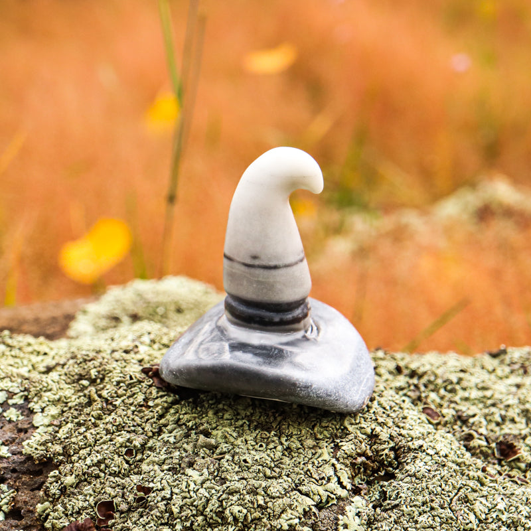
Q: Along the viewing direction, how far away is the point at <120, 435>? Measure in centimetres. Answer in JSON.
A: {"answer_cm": 16.3}
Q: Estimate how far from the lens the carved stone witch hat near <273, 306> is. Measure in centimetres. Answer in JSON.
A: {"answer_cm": 16.8}
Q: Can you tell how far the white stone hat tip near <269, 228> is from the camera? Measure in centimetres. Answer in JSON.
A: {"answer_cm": 16.2}
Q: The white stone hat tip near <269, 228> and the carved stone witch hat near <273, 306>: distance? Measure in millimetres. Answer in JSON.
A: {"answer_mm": 17}
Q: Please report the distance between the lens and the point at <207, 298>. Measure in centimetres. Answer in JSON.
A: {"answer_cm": 23.2}
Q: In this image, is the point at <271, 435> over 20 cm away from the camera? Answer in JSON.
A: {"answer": false}
